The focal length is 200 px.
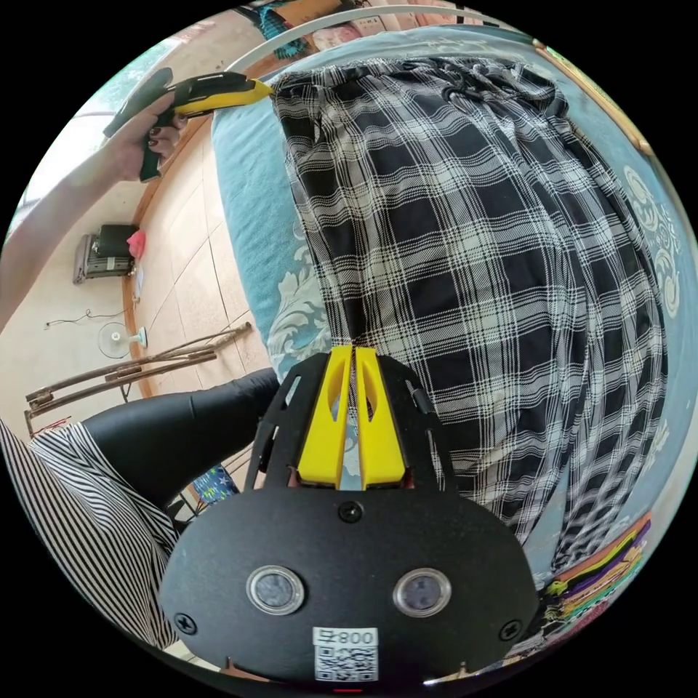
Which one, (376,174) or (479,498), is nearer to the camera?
(376,174)

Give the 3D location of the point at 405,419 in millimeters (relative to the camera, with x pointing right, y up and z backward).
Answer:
(21, -25, -76)

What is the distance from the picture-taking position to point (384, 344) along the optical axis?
0.12 meters

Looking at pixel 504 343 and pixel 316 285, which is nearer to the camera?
pixel 504 343

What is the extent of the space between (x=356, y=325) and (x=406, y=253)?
5.3 centimetres

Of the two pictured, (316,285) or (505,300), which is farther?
(316,285)

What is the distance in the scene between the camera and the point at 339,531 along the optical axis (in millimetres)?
40

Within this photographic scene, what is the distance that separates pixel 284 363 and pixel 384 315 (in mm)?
92

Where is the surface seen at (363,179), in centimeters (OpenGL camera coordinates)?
(0.8, 11.2, -10.1)

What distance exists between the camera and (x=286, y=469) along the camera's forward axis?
5.8 cm

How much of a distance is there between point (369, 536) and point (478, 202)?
6.22 inches

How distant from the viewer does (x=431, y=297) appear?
109mm

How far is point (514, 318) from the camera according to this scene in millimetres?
95

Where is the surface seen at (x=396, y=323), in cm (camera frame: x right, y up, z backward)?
(2.7, 2.0, -12.0)

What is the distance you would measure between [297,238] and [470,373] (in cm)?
14.5

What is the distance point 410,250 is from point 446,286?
30 mm

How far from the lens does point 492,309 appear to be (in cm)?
9.9

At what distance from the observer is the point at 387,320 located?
12.1 centimetres

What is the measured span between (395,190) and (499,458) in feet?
0.67

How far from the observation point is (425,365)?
11.9 cm

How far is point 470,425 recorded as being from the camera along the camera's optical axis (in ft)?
0.40
